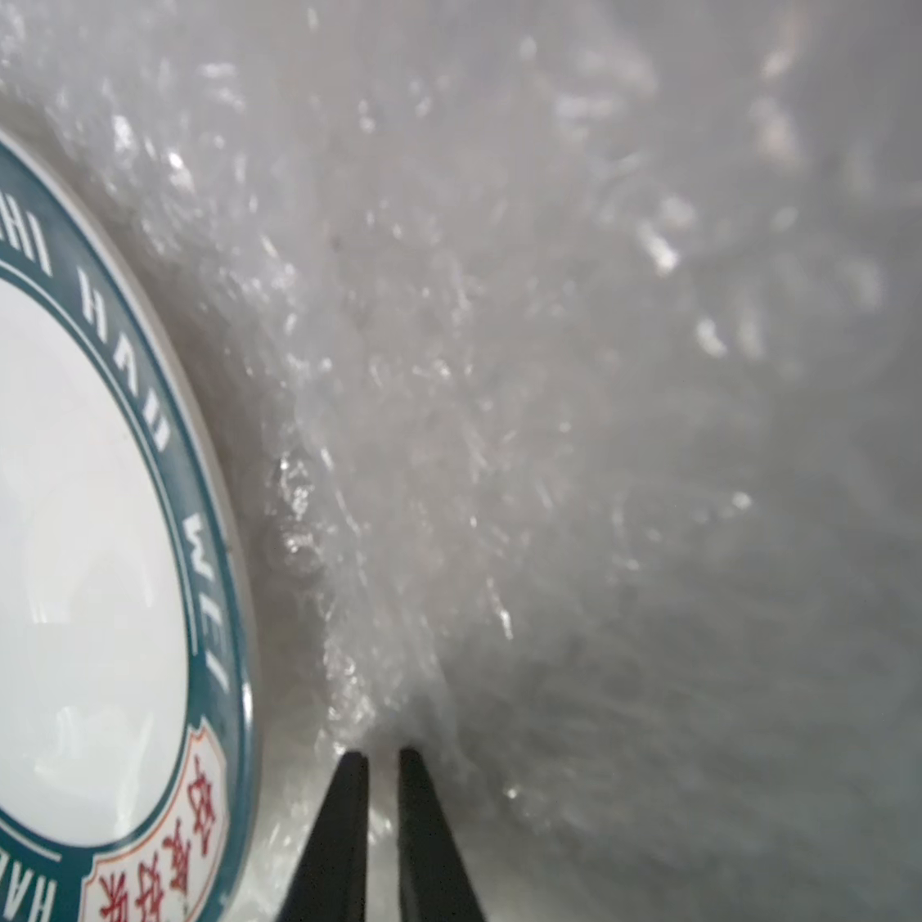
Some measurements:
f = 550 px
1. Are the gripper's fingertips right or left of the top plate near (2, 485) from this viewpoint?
Right.
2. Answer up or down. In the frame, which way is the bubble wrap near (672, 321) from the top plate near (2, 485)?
Up.
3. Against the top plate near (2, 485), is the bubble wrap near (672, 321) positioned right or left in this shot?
Right.
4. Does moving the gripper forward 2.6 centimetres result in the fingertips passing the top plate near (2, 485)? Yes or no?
No.
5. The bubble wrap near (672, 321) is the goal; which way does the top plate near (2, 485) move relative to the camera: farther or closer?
Closer.
